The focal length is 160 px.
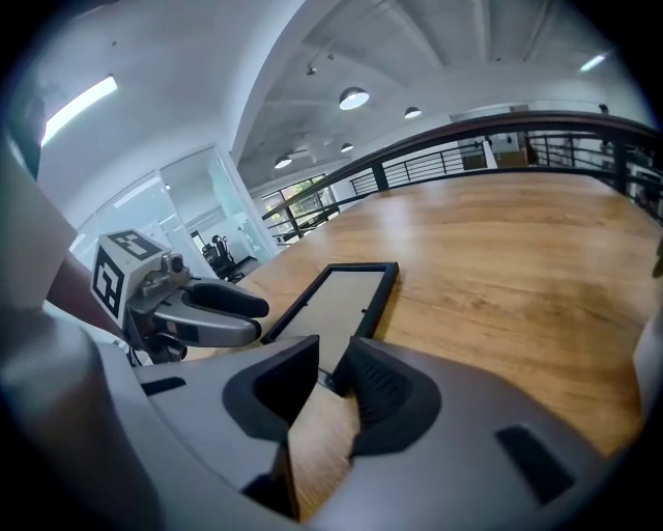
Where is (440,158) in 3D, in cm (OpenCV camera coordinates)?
(348.1, -334.1, 394.7)

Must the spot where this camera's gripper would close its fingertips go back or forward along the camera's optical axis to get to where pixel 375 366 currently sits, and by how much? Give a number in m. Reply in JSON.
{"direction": "back", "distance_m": 0.032}

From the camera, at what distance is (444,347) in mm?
92

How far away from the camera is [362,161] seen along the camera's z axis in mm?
855

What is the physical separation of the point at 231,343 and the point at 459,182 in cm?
71.8

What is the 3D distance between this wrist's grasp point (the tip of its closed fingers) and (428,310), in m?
0.095

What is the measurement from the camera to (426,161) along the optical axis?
4282mm

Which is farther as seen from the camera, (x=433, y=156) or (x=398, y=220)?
(x=433, y=156)

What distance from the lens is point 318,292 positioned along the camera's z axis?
208 millimetres

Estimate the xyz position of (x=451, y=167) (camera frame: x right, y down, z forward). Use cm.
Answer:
(382.4, -304.2, 392.6)

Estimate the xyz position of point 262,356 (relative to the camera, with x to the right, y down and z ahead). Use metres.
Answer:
(-0.036, 0.049, 0.069)

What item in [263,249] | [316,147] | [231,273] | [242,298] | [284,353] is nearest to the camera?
[284,353]

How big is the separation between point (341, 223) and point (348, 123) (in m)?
5.839

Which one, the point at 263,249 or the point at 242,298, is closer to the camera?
the point at 242,298

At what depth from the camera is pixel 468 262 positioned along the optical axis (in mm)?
148

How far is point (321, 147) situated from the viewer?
15.016 ft

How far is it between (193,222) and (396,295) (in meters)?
4.971

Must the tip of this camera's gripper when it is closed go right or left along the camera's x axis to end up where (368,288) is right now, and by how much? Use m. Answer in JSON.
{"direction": "right", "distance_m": 0.047}

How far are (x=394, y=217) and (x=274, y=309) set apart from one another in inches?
13.26

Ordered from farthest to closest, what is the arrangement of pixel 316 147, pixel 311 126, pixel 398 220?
1. pixel 316 147
2. pixel 311 126
3. pixel 398 220

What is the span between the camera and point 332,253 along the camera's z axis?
1.072 ft

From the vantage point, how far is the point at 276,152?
12.853ft

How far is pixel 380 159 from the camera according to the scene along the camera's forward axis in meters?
0.774

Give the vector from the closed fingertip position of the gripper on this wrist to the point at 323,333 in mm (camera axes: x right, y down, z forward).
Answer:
(-3, 18, 37)

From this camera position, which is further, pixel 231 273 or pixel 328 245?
pixel 231 273

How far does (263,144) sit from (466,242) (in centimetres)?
529.4

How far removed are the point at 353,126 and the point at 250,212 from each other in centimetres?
490.5
